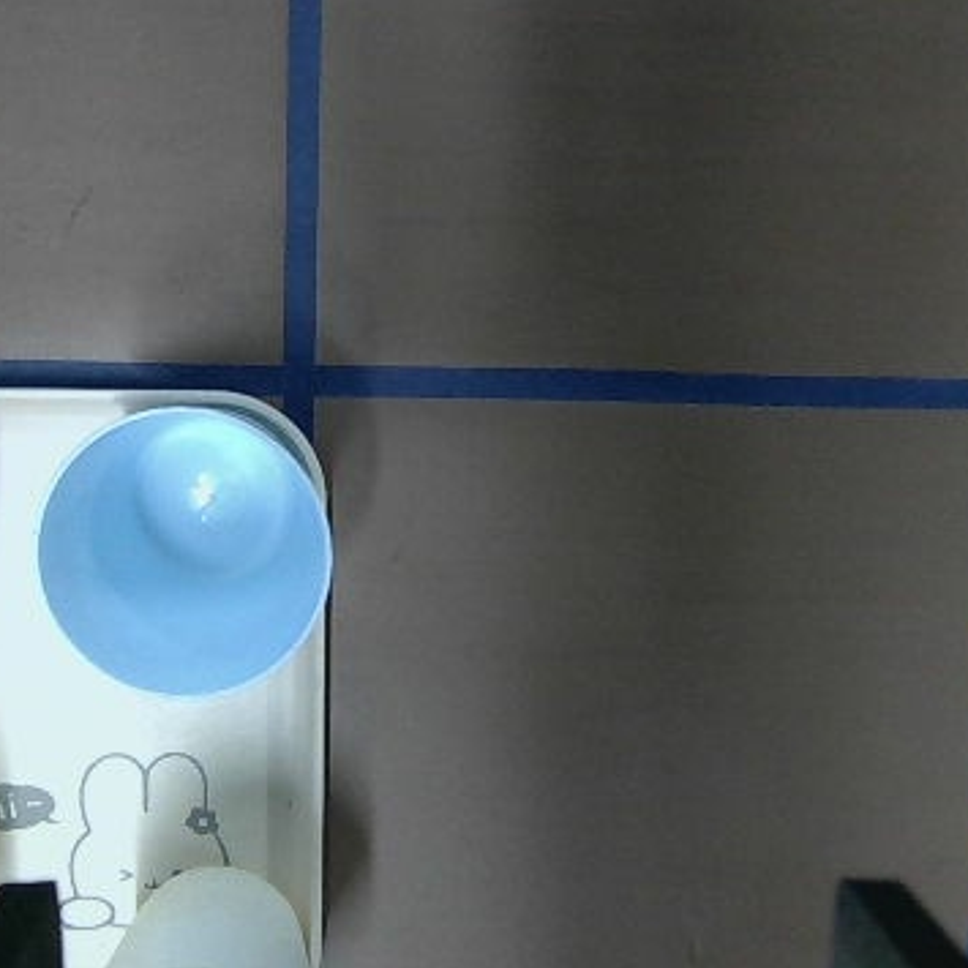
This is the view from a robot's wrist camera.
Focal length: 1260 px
How far in the gripper's pointing direction does the blue cup at (181,530) lie beyond the fingertips?

24.5 cm or so.

Find how much the blue cup at (181,530) is above or below the end effector axis, per the wrist camera.

The blue cup at (181,530) is 0.5 cm up.

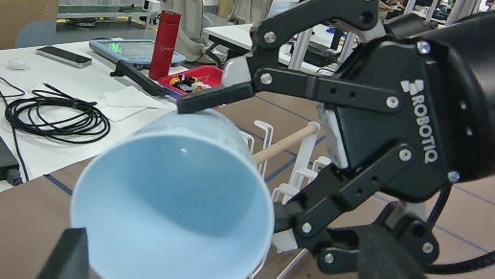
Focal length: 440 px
How far in the gripper's pointing direction does the blue cup lie beyond the fingertips?

7.4 cm or so.

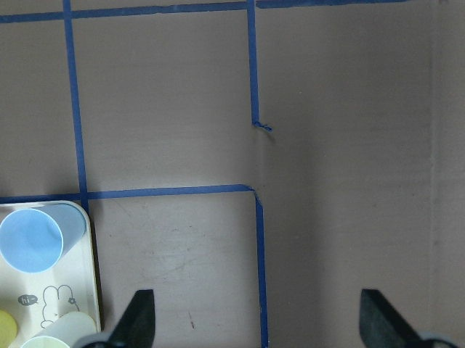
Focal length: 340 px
How far in the gripper's pointing direction does the blue cup lie beyond the fingertips?

27.7 cm or so.

